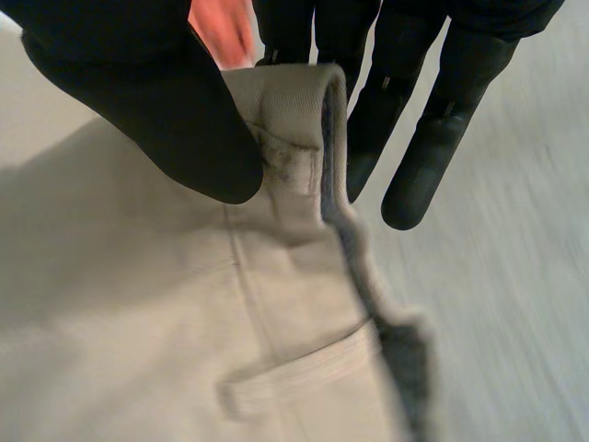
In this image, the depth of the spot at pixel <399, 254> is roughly 24.2in.
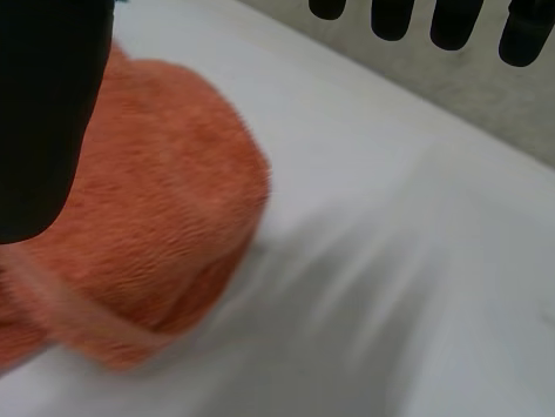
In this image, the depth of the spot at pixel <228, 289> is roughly 8.8in.
